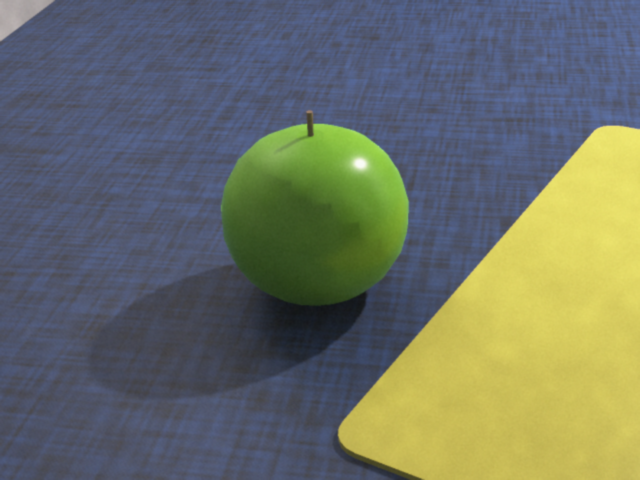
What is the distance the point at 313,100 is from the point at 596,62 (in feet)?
0.61

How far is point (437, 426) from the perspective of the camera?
352mm

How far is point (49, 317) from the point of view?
0.42m

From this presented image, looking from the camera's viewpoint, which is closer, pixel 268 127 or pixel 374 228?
pixel 374 228

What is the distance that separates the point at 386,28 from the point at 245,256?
36.9 centimetres

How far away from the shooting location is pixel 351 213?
15.08 inches

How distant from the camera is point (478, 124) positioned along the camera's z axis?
1.882 ft

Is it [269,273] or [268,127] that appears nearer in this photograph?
[269,273]

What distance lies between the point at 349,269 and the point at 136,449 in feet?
0.34

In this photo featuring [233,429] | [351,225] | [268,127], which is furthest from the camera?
[268,127]

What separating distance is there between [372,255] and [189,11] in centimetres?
44.1

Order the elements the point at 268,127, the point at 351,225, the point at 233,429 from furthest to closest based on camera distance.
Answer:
the point at 268,127 → the point at 351,225 → the point at 233,429

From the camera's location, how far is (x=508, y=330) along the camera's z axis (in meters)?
0.40

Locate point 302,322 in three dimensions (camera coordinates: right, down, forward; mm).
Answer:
(-7, 34, 414)

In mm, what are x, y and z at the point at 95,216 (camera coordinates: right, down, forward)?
(-111, -12, 500)

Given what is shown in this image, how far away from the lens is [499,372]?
0.38 meters

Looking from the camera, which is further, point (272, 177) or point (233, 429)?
point (272, 177)

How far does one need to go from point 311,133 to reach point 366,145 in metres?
0.02

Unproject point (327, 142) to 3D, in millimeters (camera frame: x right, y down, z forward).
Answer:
(3, -38, 396)

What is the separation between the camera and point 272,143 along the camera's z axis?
0.40 m

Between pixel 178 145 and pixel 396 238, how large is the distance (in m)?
0.21

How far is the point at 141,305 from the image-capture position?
43.0 centimetres

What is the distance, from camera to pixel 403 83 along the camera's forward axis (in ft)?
2.07
